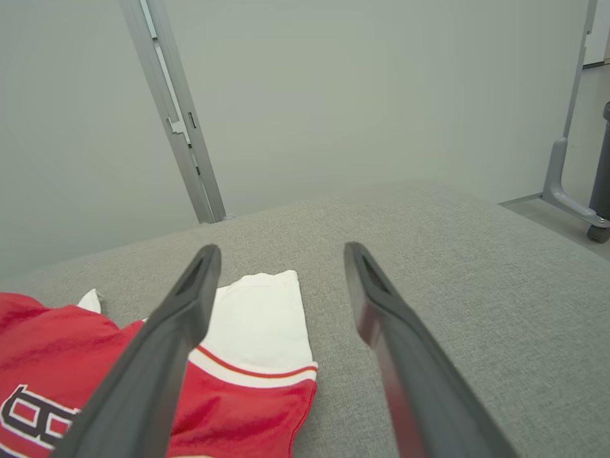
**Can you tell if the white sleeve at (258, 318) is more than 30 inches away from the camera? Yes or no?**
No

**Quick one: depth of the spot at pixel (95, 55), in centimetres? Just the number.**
56.4

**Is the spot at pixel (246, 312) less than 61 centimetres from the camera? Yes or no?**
Yes

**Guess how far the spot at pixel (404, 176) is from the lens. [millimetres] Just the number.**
877

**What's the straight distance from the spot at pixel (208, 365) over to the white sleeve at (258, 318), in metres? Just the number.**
0.058

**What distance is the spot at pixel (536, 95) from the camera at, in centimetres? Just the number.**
86.8

